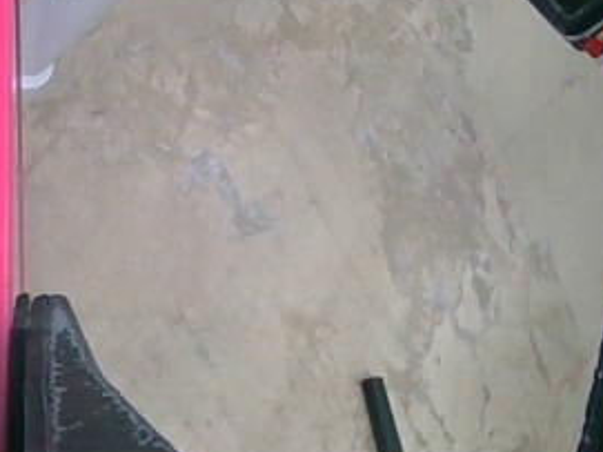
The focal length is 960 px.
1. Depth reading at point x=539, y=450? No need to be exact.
60cm
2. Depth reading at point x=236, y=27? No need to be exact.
57cm
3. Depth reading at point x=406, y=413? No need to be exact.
55cm
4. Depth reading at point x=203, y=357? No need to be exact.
48cm
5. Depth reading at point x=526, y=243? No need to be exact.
66cm
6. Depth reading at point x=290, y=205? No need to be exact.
55cm
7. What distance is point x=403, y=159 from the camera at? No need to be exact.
62cm
